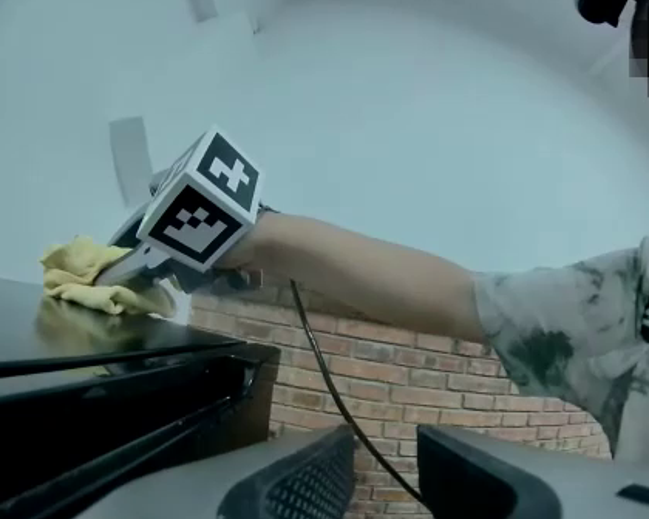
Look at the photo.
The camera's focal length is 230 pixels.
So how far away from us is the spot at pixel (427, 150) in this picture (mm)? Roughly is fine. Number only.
610

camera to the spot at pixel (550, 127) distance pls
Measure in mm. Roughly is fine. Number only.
629

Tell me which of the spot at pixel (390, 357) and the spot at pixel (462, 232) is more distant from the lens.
spot at pixel (390, 357)

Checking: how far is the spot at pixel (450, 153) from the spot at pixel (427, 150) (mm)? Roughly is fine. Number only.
72

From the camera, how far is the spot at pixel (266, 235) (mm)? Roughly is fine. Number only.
227

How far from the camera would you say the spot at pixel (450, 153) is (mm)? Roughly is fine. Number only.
604

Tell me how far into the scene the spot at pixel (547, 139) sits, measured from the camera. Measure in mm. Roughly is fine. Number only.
610

